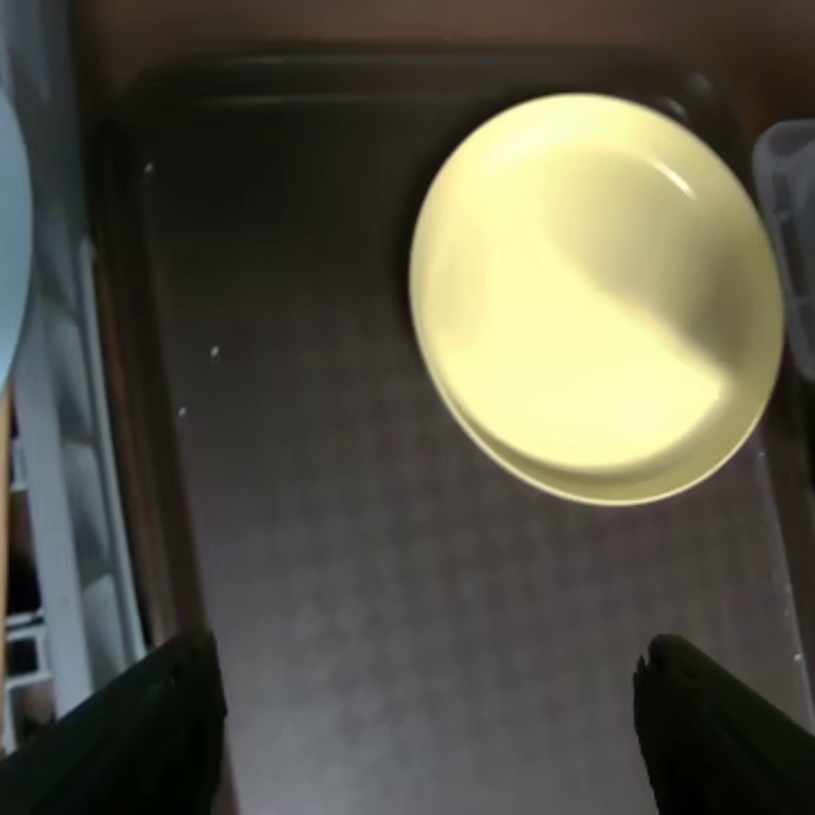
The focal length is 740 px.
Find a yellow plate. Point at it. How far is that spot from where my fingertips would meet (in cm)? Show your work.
Where the fingertips would meet: at (426, 669), depth ≈ 9.5 cm
Yellow plate: at (596, 286), depth ≈ 34.4 cm
Ahead = object depth - fingertip depth = 34.4 - 9.5 = 24.9 cm
Right of the fingertips ≈ 7.7 cm
Down from the fingertips ≈ -9.1 cm
Distance = sqrt(ahead^2 + right^2 + down^2) = sqrt(24.9^2 + 7.7^2 + (-9.1)^2) = 27.6 cm
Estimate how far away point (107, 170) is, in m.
0.284
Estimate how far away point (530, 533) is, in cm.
32.5
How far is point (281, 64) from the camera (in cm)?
31.4
